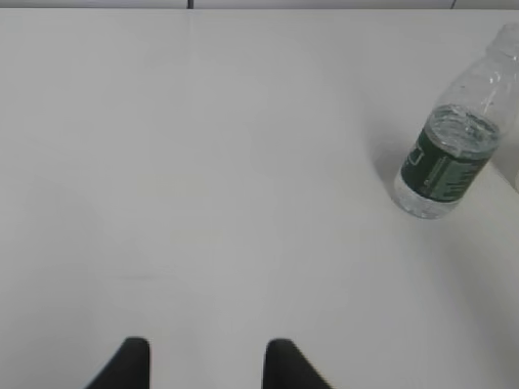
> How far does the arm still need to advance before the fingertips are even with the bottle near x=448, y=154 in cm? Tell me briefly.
About 30.1 centimetres.
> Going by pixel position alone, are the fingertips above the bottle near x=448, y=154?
No.
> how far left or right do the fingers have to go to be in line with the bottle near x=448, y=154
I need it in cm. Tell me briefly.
About 19.3 centimetres to the right, I think.
